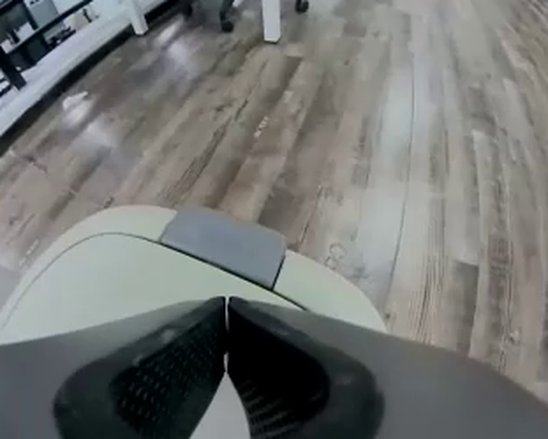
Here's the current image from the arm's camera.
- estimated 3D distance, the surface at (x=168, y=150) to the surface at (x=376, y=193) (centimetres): 55.7
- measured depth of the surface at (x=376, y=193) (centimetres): 63.3
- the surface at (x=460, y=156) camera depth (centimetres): 68.2
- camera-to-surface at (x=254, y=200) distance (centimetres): 62.1
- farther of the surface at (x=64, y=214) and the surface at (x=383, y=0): surface at (x=383, y=0)
